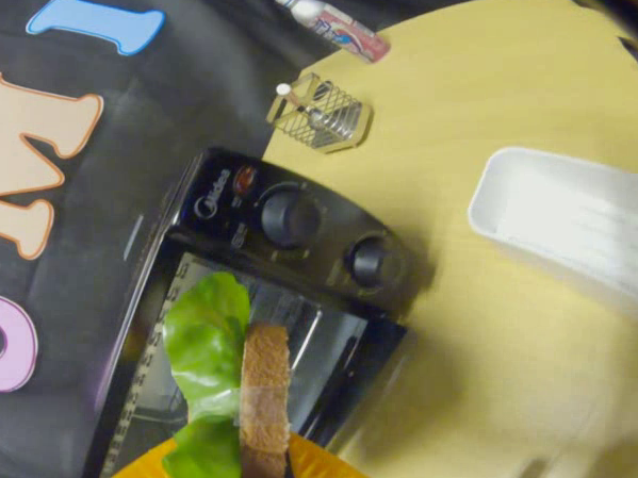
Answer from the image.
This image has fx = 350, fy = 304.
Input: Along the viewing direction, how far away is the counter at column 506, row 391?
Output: 0.177 m from the camera.
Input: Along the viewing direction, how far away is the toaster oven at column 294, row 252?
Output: 0.184 m from the camera.
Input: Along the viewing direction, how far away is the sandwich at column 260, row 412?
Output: 0.094 m from the camera.
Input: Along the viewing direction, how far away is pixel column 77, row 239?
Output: 0.514 m from the camera.
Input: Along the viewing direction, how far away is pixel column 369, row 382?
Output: 0.229 m from the camera.
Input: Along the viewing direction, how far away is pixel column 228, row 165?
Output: 0.165 m from the camera.
